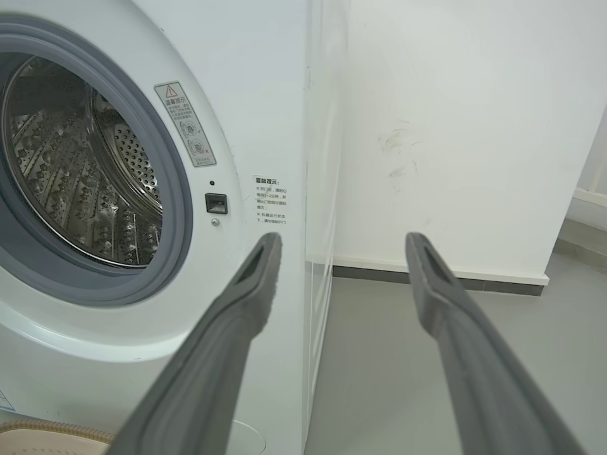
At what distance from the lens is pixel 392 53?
2.532 feet

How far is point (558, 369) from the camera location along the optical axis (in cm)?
68.8

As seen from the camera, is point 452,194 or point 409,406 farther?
point 452,194

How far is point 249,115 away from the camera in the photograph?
0.29 metres

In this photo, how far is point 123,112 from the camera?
0.33 m

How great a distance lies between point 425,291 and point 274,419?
48.3 centimetres

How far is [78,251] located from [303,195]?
0.44 m

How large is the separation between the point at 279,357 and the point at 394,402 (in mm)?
385

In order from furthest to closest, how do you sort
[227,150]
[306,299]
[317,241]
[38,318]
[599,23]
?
[599,23], [38,318], [317,241], [306,299], [227,150]

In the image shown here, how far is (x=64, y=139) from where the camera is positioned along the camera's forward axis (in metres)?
0.70

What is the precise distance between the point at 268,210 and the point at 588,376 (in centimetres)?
88.6

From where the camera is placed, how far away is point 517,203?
844mm

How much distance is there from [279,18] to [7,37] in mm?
280

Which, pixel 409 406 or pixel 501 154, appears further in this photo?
pixel 501 154

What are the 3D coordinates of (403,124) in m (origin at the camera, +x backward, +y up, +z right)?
(-0.836, 0.287, 0.275)

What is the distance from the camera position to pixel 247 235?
1.117 ft

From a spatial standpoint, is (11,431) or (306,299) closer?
(306,299)

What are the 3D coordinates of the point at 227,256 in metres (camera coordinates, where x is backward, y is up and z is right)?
(-0.380, -0.034, -0.088)

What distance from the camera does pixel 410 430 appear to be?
0.59m

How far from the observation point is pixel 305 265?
35.7cm

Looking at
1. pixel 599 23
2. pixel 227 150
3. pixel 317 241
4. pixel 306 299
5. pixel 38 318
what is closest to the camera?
pixel 227 150

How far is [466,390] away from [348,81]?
0.86 meters

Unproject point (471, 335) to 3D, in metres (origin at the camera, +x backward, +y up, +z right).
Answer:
(-0.072, -0.027, 0.041)
